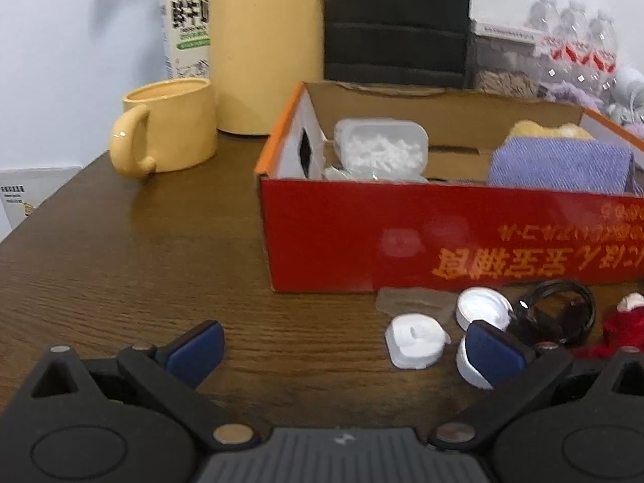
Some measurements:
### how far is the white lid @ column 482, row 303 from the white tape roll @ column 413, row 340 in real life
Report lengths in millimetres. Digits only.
45

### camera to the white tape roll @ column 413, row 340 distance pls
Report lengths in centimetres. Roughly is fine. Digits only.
17

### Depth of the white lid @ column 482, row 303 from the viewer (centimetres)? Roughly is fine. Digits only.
19

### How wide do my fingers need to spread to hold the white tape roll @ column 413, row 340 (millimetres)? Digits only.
29

